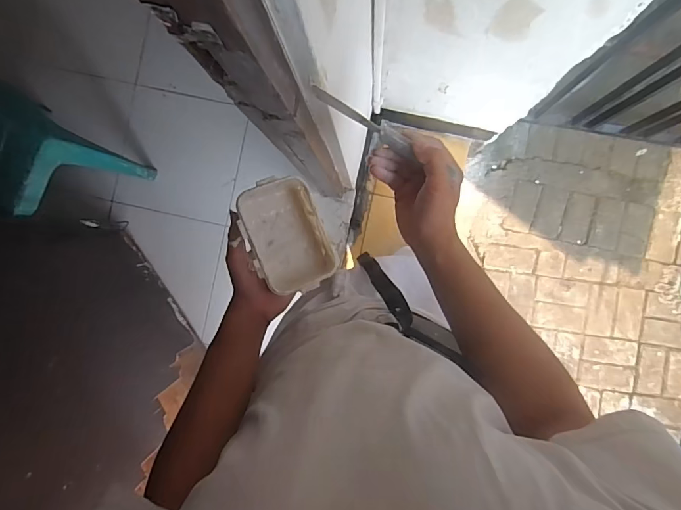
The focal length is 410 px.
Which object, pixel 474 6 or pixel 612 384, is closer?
pixel 474 6

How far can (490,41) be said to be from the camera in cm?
81.0

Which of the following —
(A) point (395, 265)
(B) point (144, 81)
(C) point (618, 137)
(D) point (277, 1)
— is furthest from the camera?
(C) point (618, 137)

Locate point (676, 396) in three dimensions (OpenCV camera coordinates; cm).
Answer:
(131.4, 55.4, 161.8)

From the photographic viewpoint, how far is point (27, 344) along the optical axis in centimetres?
81.1

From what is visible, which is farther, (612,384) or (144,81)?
(612,384)

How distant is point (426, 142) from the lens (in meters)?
0.456

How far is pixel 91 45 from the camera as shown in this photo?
4.275 feet

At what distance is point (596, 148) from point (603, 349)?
0.810 metres

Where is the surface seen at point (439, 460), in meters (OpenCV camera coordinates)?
(0.059, 0.124, 0.249)

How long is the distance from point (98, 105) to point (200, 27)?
1.345 metres

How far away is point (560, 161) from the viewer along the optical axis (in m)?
1.696

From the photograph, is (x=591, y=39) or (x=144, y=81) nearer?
(x=591, y=39)

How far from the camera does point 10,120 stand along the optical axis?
3.103ft

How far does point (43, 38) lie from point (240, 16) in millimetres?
1441

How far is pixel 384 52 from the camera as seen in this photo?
0.945 metres

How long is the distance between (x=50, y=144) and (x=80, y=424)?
2.102 feet

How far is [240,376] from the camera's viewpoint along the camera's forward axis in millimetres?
498

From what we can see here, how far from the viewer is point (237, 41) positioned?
1.006ft

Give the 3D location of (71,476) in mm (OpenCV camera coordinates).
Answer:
(-468, 384, 719)

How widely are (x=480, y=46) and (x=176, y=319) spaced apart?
1.122 metres

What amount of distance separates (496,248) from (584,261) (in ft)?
1.134

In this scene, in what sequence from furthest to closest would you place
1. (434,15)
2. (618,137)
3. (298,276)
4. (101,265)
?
(618,137), (101,265), (434,15), (298,276)
